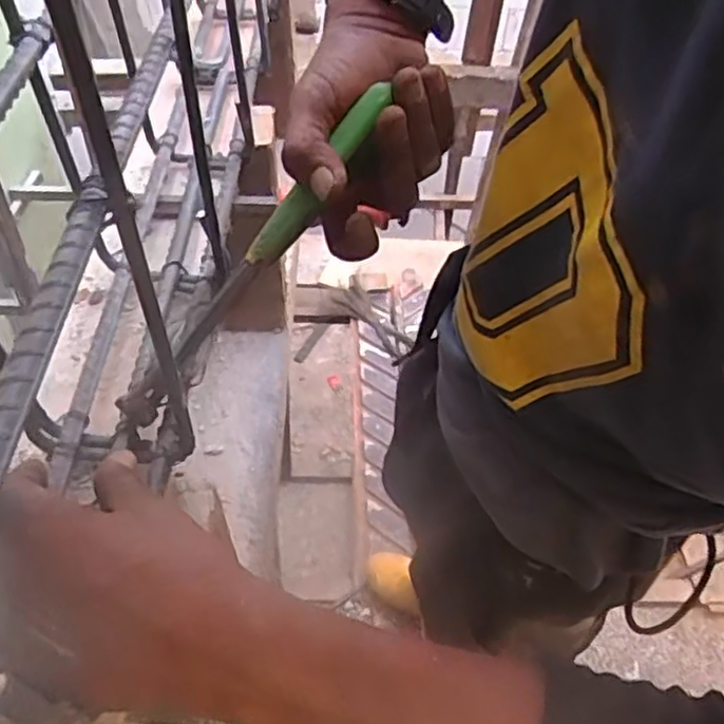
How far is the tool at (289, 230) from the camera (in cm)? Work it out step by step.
Edges: (388, 82), (182, 361)
Physical size across the view ≈ 18.2 cm
Size in the image = sqrt((388 - 182)^2 + (361 - 82)^2) = 347 px
Focal length ≈ 700 px
Depth = focal length * physical size / size in the image = 700 * 18.2 / 347 = 36.7 cm
